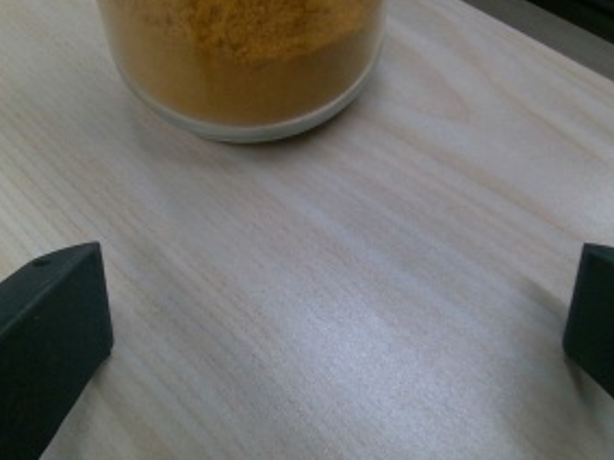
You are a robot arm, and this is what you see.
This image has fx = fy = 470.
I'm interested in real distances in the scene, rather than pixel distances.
- Say how far the spot at x=296, y=146 is from the spot at x=432, y=103.
- Approx. 5.3 centimetres
- From the camera, how far is the spot at x=18, y=133?
- Approx. 15.6 centimetres
- I want to know how far the spot at x=18, y=133 is from the spot at x=593, y=385.
- Approx. 19.0 centimetres
- How far away from the viewer does the spot at x=432, y=103 sit?
- Approx. 17.0 centimetres
- What distance separates the spot at x=458, y=356 from the camera?
- Approx. 12.9 centimetres
